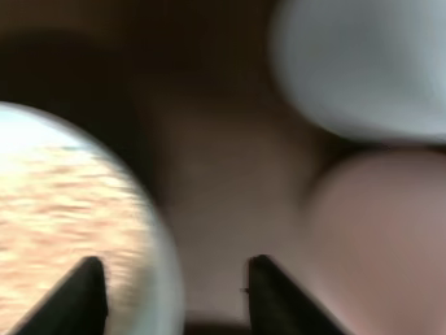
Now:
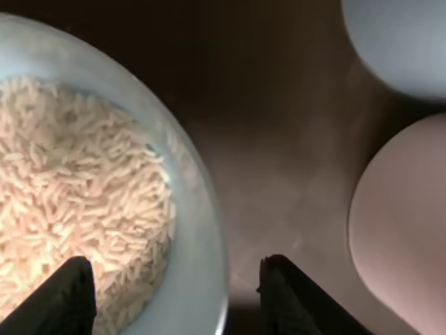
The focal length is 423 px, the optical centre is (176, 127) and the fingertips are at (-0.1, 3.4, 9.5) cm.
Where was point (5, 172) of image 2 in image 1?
[16, 214]
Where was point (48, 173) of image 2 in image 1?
[49, 214]
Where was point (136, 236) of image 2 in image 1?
[120, 265]
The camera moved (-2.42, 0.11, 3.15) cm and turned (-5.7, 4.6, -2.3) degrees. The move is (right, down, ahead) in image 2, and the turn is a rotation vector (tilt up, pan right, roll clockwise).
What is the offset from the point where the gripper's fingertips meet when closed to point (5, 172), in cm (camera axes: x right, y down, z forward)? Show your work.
In image 1: (16, 214)
Lens distortion: small
With the camera's turn undone = (16, 214) rotated by (5.7, -4.6, 2.3) degrees = (-24, 166)
Disparity in x = -24 - 5 = -29 px
Pixels from centre = -24 - 176 = -200 px
Depth = (focal length * move right - pixels from centre * move ahead) / disparity = (423 * (-2.42) - (-200) * 3.15) / (-29) = (-1023.66 - (-630)) / (-29) = -393.66 / (-29) = 13.6 cm
Right of the camera = (x - centre x) * depth / focal length = (5 - 176) * 13.6 / 423 = -5.5 cm
Down from the camera = (y - centre y) * depth / focal length = (172 - 127) * 13.6 / 423 = 1.4 cm
From the fingertips = (right, down, depth) - fingertips = (-5.5, 1.4, 13.6) - (-0.1, 3.4, 9.5) = (-5.4, -2.0, 4.1) cm
If I closed now, would that point be between the fingertips? no
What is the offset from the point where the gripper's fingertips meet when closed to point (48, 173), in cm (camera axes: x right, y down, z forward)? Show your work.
In image 1: (49, 214)
Lens distortion: small
With the camera's turn undone = (49, 214) rotated by (5.7, -4.6, 2.3) degrees = (11, 167)
Disparity in x = 11 - 48 = -37 px
Pixels from centre = 11 - 176 = -165 px
Depth = (focal length * move right - pixels from centre * move ahead) / disparity = (423 * (-2.42) - (-165) * 3.15) / (-37) = (-1023.66 - (-519.75)) / (-37) = -503.91 / (-37) = 13.6 cm
Right of the camera = (x - centre x) * depth / focal length = (48 - 176) * 13.6 / 423 = -4.1 cm
Down from the camera = (y - centre y) * depth / focal length = (173 - 127) * 13.6 / 423 = 1.5 cm
From the fingertips = (right, down, depth) - fingertips = (-4.1, 1.5, 13.6) - (-0.1, 3.4, 9.5) = (-4.0, -1.9, 4.1) cm
If I closed now, would that point be between the fingertips? no
